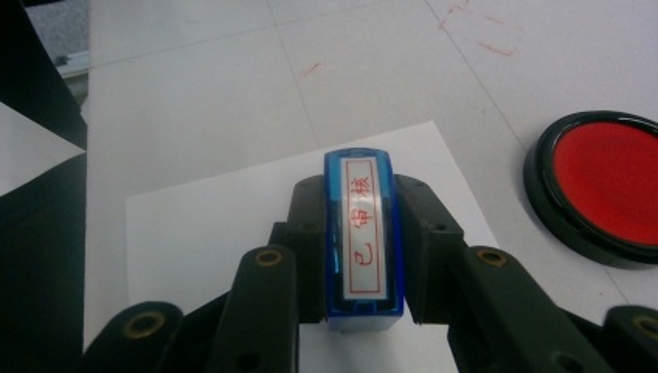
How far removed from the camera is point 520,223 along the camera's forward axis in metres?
0.142

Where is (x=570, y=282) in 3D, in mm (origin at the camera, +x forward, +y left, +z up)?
(131, -95, -38)

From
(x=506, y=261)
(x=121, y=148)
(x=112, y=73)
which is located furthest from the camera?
(x=112, y=73)

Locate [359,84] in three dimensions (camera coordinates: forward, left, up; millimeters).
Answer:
(177, -16, 53)

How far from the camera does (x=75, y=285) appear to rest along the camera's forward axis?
144 millimetres

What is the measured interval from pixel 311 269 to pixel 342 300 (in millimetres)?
14

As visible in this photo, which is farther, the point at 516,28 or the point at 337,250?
the point at 516,28

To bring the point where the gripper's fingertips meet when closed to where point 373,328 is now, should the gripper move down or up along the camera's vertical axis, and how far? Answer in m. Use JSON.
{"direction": "down", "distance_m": 0.044}

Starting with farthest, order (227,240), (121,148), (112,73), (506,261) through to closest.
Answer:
(112,73) > (121,148) > (227,240) > (506,261)

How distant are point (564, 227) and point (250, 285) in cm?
12.8

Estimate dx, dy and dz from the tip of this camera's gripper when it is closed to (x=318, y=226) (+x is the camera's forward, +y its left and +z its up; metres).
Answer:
(-0.034, 0.011, -0.003)

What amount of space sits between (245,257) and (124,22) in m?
0.203

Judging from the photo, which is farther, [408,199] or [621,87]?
[621,87]

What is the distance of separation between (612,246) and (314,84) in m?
0.146

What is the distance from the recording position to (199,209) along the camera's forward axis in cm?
14.8

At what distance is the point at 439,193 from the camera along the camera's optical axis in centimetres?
14.9

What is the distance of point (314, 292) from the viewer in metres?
0.078

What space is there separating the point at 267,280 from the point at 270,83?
13.7 cm

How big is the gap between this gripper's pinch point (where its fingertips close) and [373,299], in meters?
0.036

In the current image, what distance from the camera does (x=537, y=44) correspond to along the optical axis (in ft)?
0.615

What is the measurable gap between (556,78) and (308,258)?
6.93 inches

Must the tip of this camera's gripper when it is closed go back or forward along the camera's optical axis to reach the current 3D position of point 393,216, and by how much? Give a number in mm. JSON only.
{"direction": "back", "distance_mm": 22}

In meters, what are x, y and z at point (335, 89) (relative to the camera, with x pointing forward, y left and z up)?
(0.176, -0.004, 0.050)

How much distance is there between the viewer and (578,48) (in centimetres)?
18.5

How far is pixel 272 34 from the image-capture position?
0.638 feet

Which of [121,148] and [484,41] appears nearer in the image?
[121,148]

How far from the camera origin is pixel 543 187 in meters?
0.137
